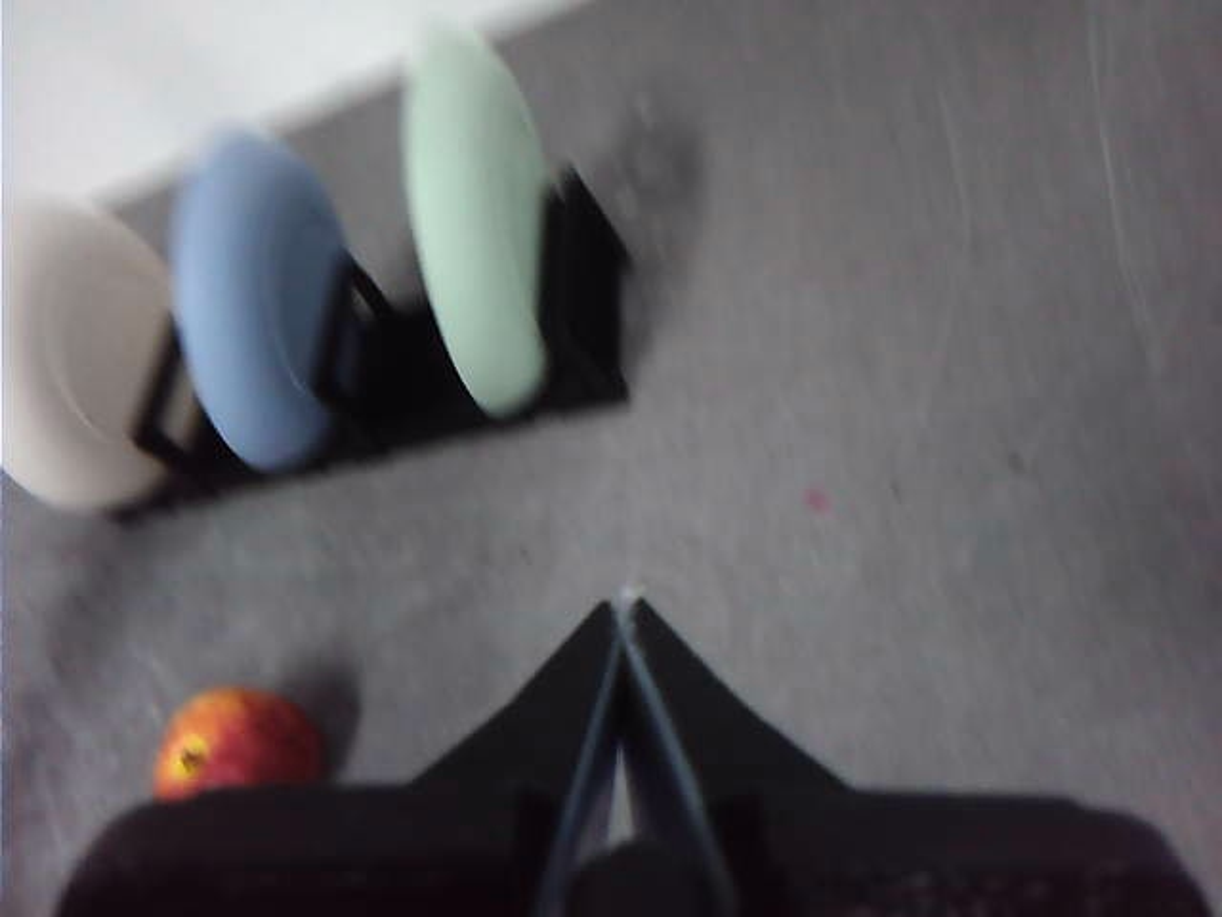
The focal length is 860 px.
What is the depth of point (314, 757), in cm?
44.5
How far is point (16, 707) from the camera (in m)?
0.581
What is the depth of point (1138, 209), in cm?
40.8
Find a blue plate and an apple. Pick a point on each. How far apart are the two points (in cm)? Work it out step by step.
Blue plate: pixel (256, 249), depth ≈ 42.4 cm
Apple: pixel (235, 736), depth ≈ 41.9 cm
Gap across the image ≈ 23.7 cm
Depth gap = 42.4 − 41.9 = 0.5 cm
Distance = √(gap across the image² + depth gap²) = √(23.7² + 0.5²) = 23.7 cm
